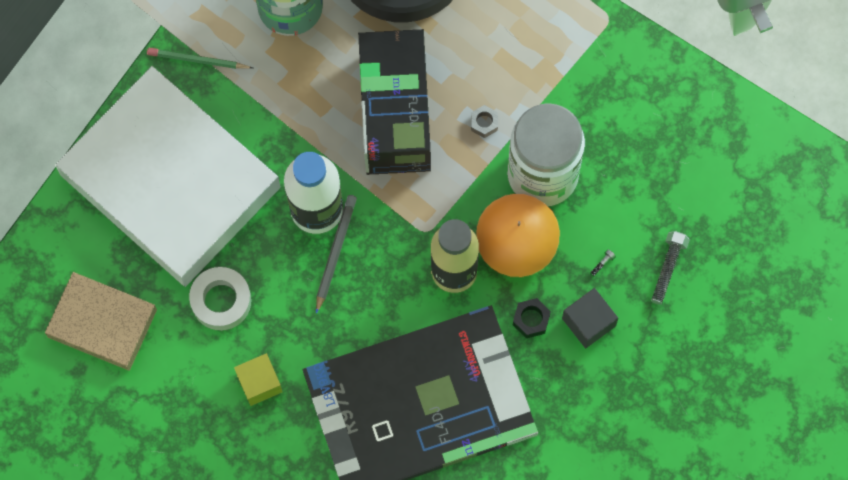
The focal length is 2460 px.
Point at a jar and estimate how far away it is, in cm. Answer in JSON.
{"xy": [546, 153], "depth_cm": 225.2}
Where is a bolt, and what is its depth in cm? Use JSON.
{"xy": [669, 264], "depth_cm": 233.6}
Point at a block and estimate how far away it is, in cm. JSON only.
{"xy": [258, 379], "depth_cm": 229.1}
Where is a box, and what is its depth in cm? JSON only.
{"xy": [168, 176], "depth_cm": 233.8}
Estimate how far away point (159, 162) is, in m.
2.341
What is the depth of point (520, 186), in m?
2.327
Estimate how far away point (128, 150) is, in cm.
234.5
